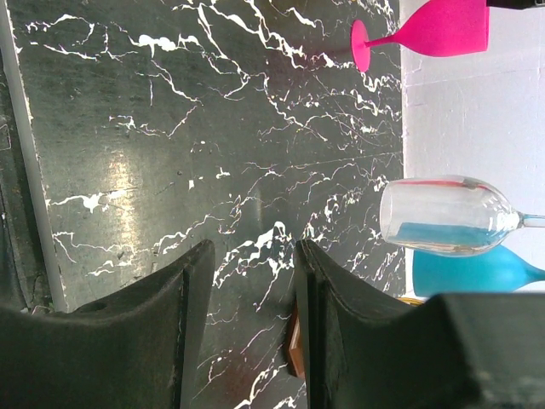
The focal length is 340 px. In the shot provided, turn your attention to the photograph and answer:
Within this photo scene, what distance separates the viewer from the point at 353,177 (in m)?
0.500

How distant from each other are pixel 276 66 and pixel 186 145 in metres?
0.146

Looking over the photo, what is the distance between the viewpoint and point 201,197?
0.256m

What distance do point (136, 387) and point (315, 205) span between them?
349 millimetres

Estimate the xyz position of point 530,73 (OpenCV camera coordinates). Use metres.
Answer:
(0.474, -0.247, 0.611)

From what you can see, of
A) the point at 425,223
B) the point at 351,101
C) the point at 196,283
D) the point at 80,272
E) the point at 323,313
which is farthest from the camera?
the point at 351,101

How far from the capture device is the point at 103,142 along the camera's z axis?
7.59 inches

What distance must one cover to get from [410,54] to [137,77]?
667mm

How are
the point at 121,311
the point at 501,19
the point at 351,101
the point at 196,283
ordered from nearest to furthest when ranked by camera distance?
the point at 121,311 < the point at 196,283 < the point at 351,101 < the point at 501,19

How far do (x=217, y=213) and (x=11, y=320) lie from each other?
0.234m

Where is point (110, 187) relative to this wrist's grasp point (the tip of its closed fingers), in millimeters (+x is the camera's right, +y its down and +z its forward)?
(-88, -29, 48)

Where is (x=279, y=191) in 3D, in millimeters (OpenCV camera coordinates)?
(7, -17, 341)

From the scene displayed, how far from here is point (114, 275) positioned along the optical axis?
201 mm

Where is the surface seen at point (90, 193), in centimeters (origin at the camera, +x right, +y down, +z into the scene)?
(-10.3, -0.8, 18.8)

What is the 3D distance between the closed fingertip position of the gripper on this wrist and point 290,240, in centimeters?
21.4

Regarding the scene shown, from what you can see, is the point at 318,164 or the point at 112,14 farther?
the point at 318,164

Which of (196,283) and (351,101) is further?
(351,101)

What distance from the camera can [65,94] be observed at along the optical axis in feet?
0.577

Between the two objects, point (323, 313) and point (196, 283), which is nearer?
point (323, 313)

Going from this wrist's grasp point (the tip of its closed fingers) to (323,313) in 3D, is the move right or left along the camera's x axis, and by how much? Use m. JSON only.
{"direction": "right", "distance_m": 0.022}

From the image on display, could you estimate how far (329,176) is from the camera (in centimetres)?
43.4

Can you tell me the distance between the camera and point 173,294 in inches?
3.48

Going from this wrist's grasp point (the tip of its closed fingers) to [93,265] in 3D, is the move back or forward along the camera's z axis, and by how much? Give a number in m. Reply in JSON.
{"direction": "forward", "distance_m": 0.041}

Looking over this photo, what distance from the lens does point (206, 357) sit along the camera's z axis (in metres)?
0.264

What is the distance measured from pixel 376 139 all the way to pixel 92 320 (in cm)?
58.2

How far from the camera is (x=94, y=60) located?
0.616ft

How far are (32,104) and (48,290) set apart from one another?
95mm
